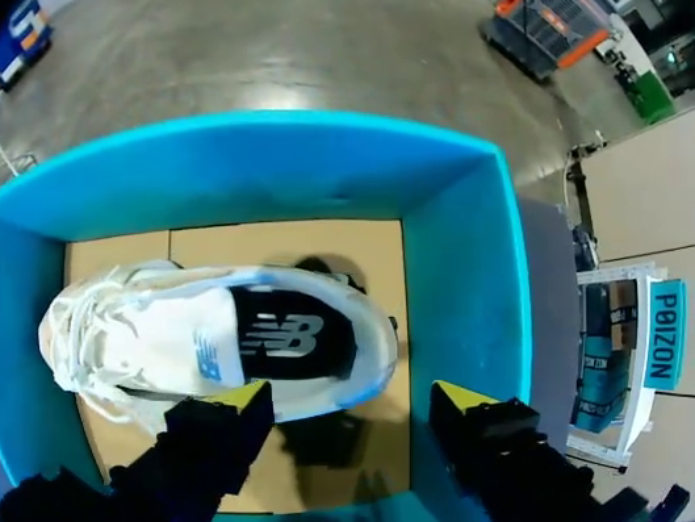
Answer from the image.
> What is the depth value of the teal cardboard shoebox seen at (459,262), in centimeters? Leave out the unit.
17.0
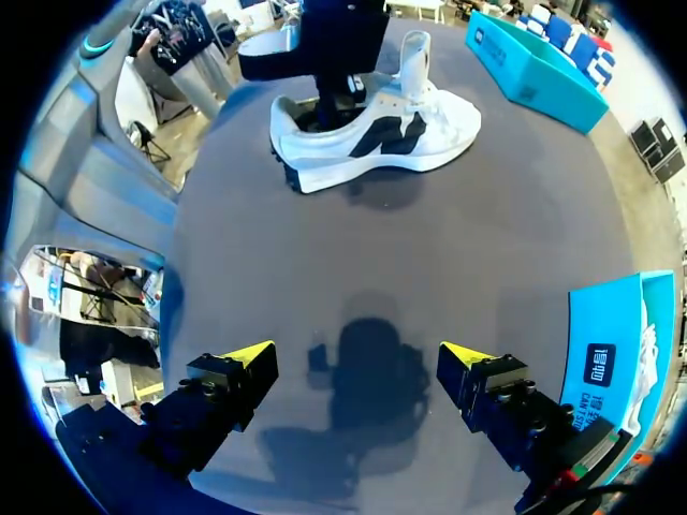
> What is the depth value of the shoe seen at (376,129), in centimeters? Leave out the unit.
20.8
